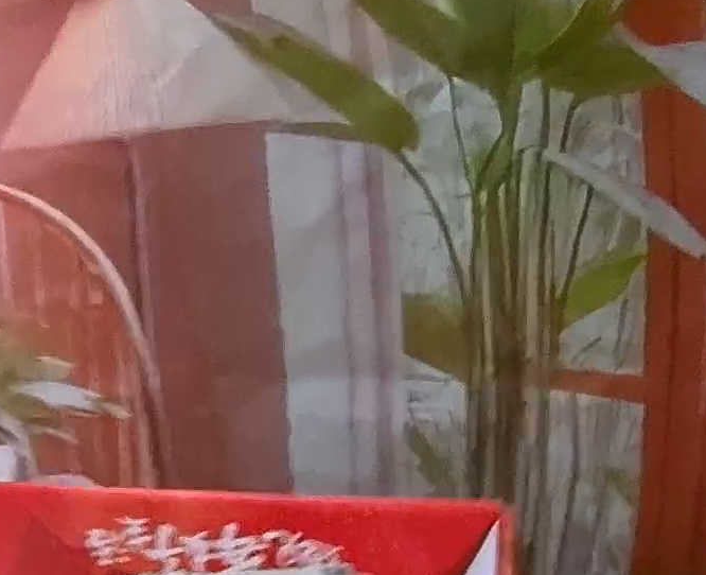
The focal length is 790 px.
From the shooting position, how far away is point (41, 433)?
64.9cm

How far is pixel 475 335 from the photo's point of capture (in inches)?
23.17

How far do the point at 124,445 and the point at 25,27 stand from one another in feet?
1.197

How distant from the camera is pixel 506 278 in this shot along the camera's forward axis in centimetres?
57.7

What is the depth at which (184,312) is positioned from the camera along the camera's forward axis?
0.616 m

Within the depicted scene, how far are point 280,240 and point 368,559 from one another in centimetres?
30.1

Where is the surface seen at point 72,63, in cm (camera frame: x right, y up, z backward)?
(-21.5, 18.6, -59.1)

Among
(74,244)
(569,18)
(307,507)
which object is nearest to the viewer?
(307,507)

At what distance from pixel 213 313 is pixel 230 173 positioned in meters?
0.110

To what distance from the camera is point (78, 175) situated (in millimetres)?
606

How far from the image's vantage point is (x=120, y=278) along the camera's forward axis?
617 mm

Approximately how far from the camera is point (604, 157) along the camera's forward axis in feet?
1.816

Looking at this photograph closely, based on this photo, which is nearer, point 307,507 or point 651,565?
point 307,507

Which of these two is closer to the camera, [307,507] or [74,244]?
[307,507]

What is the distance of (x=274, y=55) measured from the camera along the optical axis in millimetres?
574

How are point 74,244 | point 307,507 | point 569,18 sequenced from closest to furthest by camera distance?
1. point 307,507
2. point 569,18
3. point 74,244

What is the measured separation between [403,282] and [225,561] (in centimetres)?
28.2

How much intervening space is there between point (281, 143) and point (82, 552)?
0.331m

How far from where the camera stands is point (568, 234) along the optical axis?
56.4 cm

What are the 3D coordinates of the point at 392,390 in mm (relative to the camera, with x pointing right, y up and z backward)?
(31, -78, -605)

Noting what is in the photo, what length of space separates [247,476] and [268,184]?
0.239 m

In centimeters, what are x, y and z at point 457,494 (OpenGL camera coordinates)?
(8.5, -16.1, -61.0)

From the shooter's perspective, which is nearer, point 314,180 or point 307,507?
point 307,507
